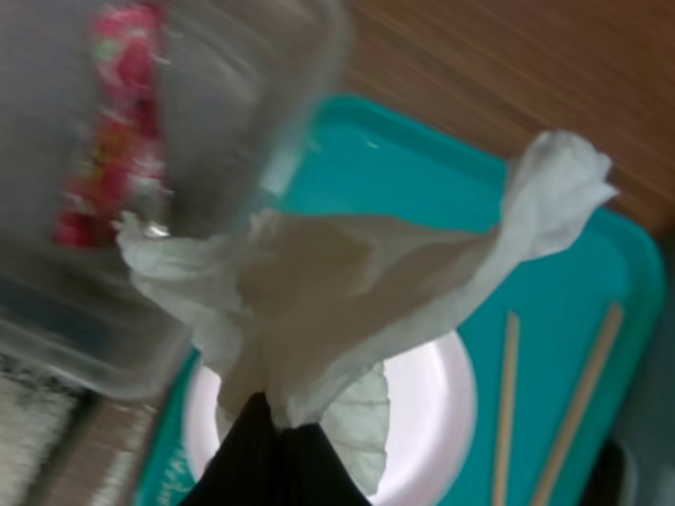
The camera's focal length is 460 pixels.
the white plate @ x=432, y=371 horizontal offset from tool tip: right by 0.104 metres
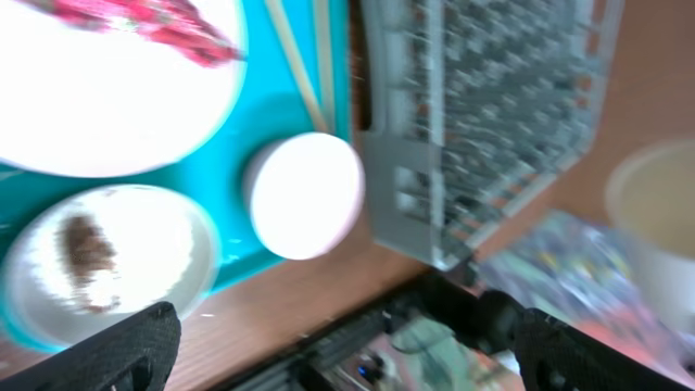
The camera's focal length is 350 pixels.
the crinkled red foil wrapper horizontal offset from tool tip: left by 0.111 metres
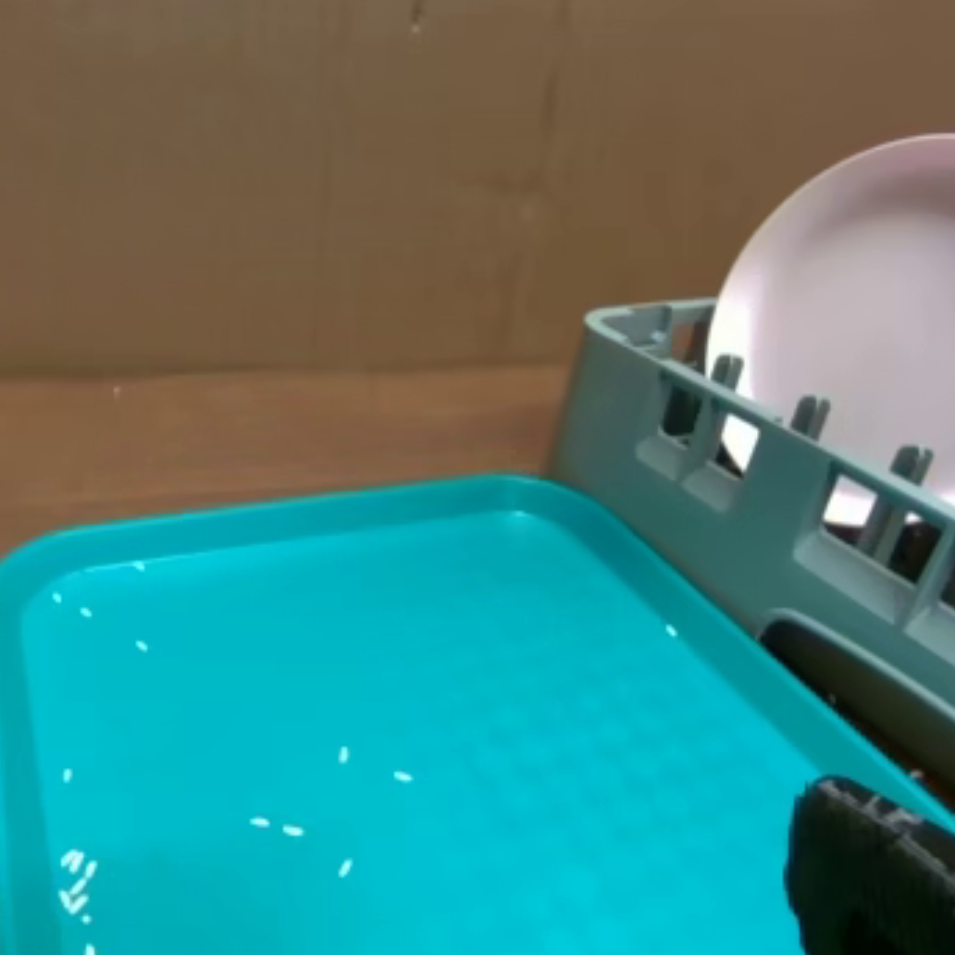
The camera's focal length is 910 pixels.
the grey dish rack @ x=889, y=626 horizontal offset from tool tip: right by 0.200 metres
